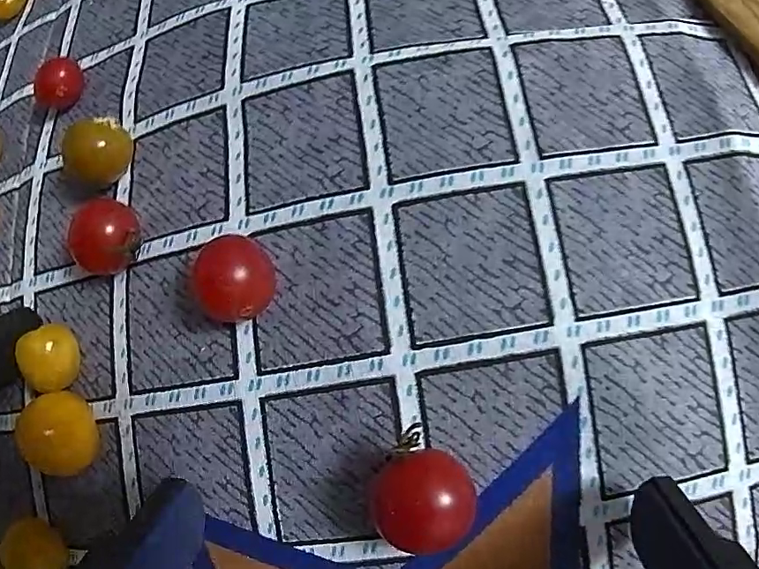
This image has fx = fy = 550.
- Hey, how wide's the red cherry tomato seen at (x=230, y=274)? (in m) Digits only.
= 0.020
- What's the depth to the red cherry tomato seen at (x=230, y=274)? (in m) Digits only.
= 0.118
